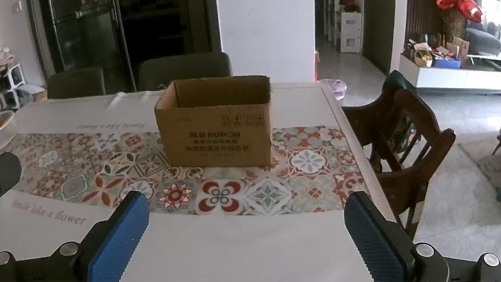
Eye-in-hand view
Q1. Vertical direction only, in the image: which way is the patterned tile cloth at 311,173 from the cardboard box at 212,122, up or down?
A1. down

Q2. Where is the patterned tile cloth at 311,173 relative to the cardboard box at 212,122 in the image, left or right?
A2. right

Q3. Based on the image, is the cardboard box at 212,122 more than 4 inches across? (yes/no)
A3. yes

